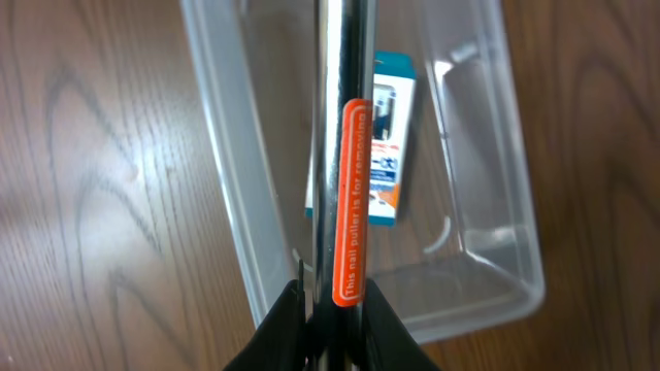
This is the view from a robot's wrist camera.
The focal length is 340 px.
Operator: Depth to point (441, 199), please. [centimetres]
Robot: 30.6
Operator: Give me the range from the camera to point (151, 259). [centimetres]
Robot: 31.1
Operator: What's the depth of point (223, 205) in this frame in centimetres?
Robot: 30.7
Operator: Give me the direct distance from point (212, 297) to point (223, 205). [centimetres]
Robot: 8.7
Operator: How far into the scene is point (555, 131), counting from the camera in centimetres?
Robot: 30.2
